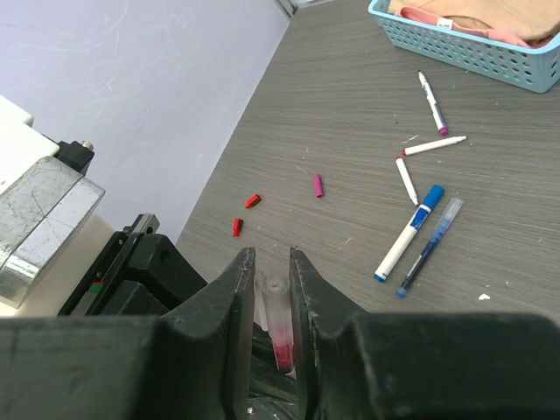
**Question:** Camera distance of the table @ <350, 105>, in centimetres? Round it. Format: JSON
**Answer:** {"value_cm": 60}

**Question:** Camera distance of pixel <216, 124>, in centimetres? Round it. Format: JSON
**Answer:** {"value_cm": 82}

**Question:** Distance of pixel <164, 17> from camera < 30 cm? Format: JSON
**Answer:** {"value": false}

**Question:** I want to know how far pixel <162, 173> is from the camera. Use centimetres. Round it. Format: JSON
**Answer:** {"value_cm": 76}

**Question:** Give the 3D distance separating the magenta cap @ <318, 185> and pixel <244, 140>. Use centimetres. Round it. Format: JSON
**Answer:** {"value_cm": 26}

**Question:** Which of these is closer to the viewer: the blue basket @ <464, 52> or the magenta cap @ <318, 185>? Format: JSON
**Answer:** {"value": "blue basket"}

